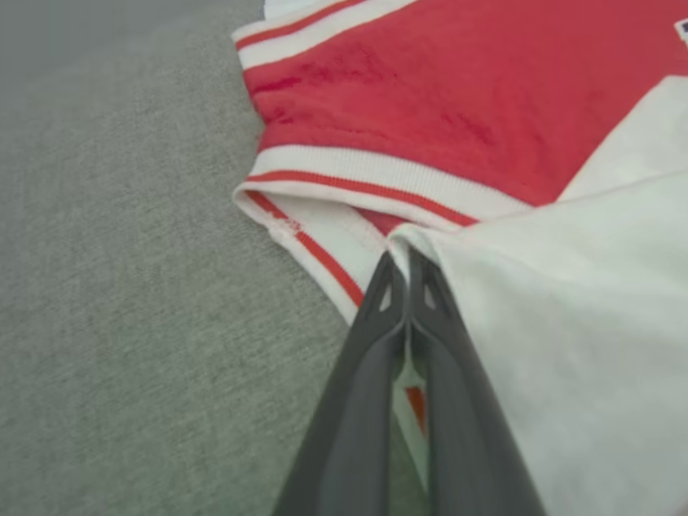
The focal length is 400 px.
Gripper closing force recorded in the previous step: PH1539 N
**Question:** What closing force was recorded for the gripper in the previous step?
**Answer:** The recorded closing force was PH1539 N.

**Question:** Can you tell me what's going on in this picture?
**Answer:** A gripper is pinching the white part of a red and white garment that lies on a grey fabric-like surface.

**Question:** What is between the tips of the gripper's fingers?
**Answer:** A fold of white cloth is between the fingertips.

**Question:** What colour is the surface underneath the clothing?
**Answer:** The surface is grey.

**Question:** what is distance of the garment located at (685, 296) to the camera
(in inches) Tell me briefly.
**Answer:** The garment located at (685, 296) sits about 3.2 in away.

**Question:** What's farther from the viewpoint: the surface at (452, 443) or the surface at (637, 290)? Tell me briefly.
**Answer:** The surface at (637, 290) is the farther one.

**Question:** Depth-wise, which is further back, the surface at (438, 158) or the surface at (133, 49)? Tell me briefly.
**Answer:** The surface at (133, 49) is more distant.

